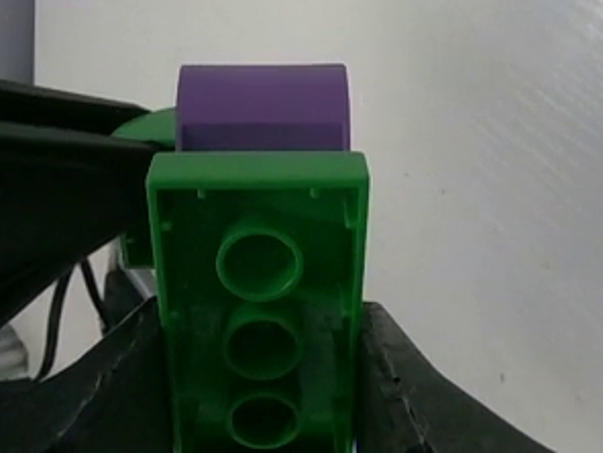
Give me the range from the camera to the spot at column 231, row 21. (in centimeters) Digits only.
35.7
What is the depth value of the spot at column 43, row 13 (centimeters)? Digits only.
53.6
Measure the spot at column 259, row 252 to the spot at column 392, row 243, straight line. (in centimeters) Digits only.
19.1
